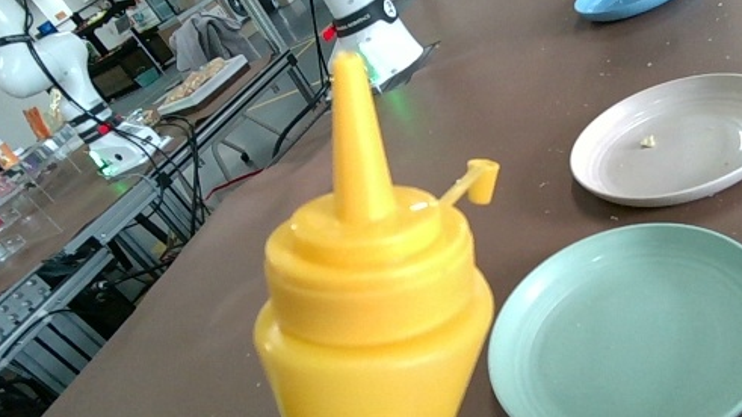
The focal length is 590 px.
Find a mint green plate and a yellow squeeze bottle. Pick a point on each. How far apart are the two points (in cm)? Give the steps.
Mint green plate: at (638, 342), depth ≈ 40.5 cm
Yellow squeeze bottle: at (375, 319), depth ≈ 9.4 cm
Difference in the image plane ≈ 16.5 cm
Depth difference = 40.5 − 9.4 = 31.1 cm
Distance = √(difference in the image plane² + depth difference²) = √(16.5² + 31.1²) = 35.2 cm
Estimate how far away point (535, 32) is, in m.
1.02
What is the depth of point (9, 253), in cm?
152.2
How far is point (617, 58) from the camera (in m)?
0.79
